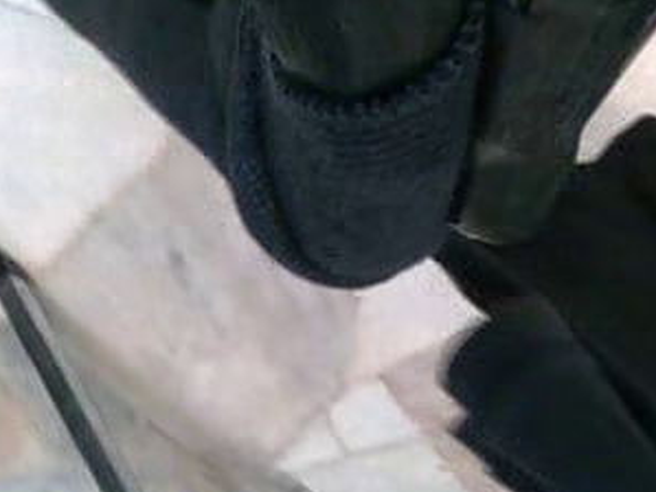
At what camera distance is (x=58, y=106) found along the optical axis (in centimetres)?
69.3

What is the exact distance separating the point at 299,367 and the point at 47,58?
0.356m

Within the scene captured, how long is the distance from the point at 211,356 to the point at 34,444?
0.588ft

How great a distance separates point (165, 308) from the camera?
789 mm

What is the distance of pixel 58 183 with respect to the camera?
2.366ft

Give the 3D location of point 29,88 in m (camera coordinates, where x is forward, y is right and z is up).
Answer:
(0.684, -0.221, 0.117)

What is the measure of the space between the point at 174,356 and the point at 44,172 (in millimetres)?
203

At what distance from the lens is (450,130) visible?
68mm

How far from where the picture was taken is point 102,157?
2.351 ft

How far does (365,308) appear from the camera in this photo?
83.7 cm

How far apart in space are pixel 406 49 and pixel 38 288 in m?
0.738

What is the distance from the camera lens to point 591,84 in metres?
0.068

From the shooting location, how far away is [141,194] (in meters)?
0.736

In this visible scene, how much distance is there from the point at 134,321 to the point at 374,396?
0.249 m

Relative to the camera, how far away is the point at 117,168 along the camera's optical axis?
722 mm

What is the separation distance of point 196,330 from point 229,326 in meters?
0.029

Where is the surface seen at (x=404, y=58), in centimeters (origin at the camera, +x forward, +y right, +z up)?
(6.3, 0.6, 1.3)

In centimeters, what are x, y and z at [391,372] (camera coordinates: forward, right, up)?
(87.6, 6.4, -12.6)
